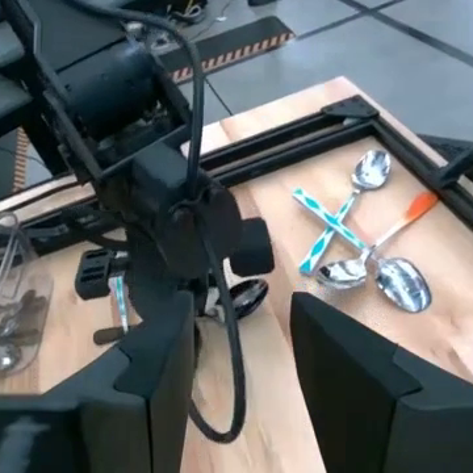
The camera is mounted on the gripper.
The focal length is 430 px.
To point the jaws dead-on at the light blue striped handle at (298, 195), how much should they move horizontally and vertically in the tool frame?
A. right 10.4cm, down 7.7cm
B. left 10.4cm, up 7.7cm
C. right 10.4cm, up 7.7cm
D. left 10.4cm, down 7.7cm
A. right 10.4cm, down 7.7cm
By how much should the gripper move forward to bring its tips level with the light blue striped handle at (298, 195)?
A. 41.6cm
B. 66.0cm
A. 41.6cm
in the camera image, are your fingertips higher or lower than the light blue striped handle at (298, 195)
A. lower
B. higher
A. lower
